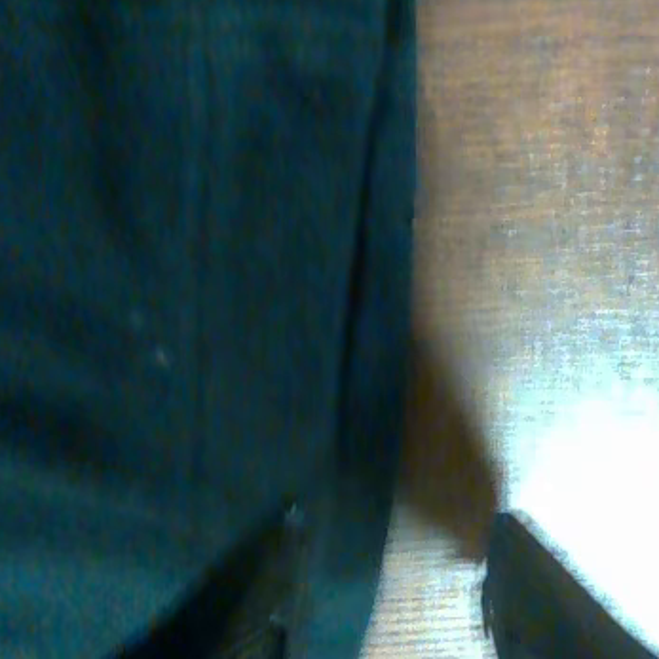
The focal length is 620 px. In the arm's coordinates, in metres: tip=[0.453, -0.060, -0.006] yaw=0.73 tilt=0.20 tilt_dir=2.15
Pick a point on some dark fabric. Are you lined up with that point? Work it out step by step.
Dark fabric: pixel (105, 152)
Spot straight below the gripper: (391, 526)
Error right in the picture: about -0.041 m
Error up in the picture: about 0.058 m
Picture right, in the arm's axes = (cos(yaw), sin(yaw)) = (cos(0.73), sin(0.73)) = (0.745, 0.667)
Picture up, in the arm's axes = (-sin(yaw), cos(yaw)) = (-0.667, 0.745)
Move = error right * picture right + error up * picture up = -0.041 * (0.745, 0.667) + 0.058 * (-0.667, 0.745) = (-0.069, 0.016) m
Target = tip + move = (0.453, -0.060) + (-0.069, 0.016) = (0.384, -0.044) m
Distance to move = sqrt((-0.069)^2 + 0.016^2) = 0.071 m
Lined up (within 0.02 m)? 0.071 >= 0.02, so no
